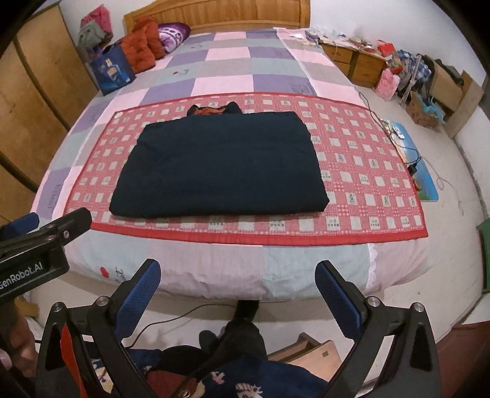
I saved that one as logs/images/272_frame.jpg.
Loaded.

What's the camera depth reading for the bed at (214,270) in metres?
0.449

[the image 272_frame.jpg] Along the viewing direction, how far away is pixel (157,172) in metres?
0.543

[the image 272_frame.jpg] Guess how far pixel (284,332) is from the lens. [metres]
0.795

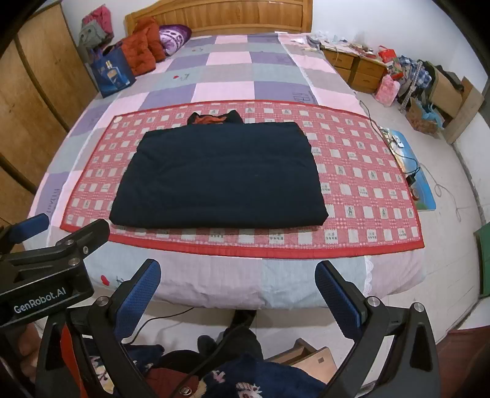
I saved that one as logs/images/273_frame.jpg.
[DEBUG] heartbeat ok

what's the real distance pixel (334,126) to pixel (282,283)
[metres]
0.684

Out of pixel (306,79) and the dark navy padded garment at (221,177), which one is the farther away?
pixel (306,79)

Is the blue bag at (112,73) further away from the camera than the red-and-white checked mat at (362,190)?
yes

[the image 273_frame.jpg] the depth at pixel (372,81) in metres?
1.460

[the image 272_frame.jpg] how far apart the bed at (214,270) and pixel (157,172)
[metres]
0.342

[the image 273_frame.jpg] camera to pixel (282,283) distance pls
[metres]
0.446

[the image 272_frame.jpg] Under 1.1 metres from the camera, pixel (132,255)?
yes

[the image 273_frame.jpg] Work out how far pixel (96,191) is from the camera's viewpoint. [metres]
0.593

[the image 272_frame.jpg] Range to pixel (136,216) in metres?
0.509

